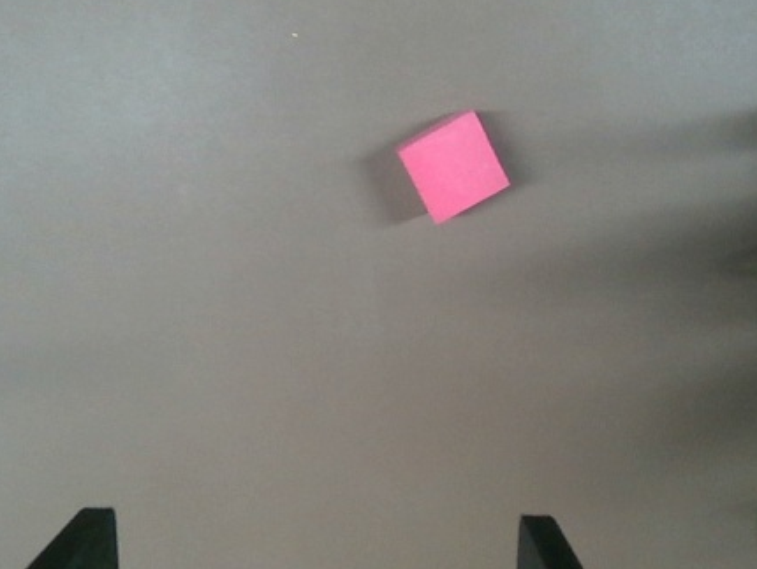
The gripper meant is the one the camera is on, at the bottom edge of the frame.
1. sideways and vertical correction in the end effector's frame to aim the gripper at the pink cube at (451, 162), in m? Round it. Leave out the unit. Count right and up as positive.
[0.07, 0.13]
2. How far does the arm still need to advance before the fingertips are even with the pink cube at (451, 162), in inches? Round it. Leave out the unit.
13
